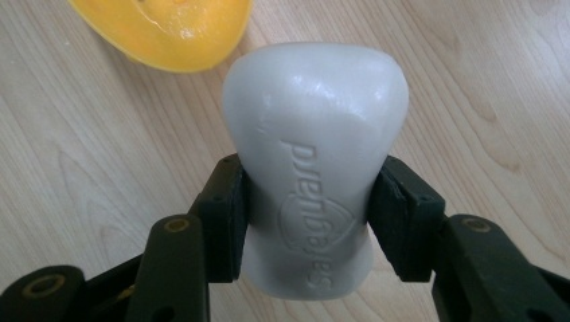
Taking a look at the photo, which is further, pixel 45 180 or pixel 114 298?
pixel 45 180

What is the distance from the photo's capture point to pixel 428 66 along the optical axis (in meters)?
0.167

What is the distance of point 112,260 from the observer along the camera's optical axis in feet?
0.527

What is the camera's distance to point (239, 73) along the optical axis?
3.08 inches

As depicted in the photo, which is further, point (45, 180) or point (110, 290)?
point (45, 180)

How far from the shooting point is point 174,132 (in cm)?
16.0

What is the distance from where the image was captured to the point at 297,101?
73mm

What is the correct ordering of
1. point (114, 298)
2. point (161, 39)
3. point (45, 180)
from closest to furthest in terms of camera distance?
point (114, 298) < point (161, 39) < point (45, 180)

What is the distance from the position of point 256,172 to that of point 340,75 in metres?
0.035

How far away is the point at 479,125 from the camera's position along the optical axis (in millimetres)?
170

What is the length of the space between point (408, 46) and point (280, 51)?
12.0 centimetres

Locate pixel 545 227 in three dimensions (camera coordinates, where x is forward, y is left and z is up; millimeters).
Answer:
(175, -157, -40)

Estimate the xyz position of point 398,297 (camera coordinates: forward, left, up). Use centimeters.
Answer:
(17.2, -6.7, -8.1)

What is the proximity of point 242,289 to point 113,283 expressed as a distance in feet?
0.373

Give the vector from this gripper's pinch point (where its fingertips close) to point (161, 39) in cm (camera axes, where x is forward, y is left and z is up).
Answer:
(0.1, 5.6, 5.4)

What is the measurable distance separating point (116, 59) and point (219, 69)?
0.055 metres

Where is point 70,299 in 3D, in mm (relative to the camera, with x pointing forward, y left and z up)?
(50, 37, -24)

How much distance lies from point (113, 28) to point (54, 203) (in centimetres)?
10.9

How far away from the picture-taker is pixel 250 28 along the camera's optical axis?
0.161m

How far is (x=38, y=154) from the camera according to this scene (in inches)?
6.14

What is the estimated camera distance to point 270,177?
8.2 centimetres

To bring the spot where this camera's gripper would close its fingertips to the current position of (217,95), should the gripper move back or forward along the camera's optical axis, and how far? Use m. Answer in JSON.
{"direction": "forward", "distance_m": 0.048}

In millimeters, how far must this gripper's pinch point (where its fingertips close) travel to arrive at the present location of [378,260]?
90

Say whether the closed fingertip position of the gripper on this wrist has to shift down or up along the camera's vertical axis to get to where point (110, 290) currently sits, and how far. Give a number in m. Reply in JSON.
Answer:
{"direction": "down", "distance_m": 0.022}

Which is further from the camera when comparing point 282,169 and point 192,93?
point 192,93

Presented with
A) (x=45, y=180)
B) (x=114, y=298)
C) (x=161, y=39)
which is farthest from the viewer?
(x=45, y=180)

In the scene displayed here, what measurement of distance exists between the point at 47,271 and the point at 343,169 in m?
0.069
